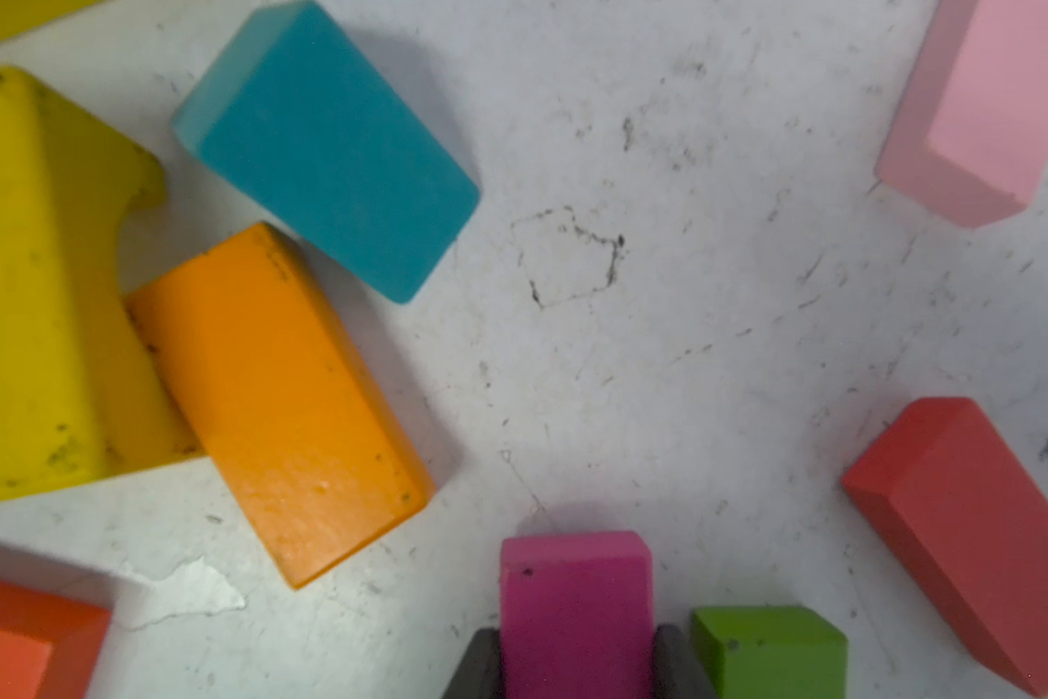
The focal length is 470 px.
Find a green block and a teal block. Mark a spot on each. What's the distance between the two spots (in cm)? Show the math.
Green block: at (769, 652), depth ≈ 9.4 cm
Teal block: at (293, 118), depth ≈ 7.6 cm
Gap across the image ≈ 12.5 cm
Depth gap = 9.4 − 7.6 = 1.8 cm
Straight-line distance = √(gap across the image² + depth gap²) = √(12.5² + 1.8²) = 12.6 cm
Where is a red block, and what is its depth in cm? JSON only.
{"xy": [939, 485], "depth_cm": 10.1}
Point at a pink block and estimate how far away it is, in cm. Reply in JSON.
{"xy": [981, 113], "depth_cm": 10.1}
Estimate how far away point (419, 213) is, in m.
0.096
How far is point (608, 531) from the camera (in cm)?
10.7
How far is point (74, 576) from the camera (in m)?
0.093
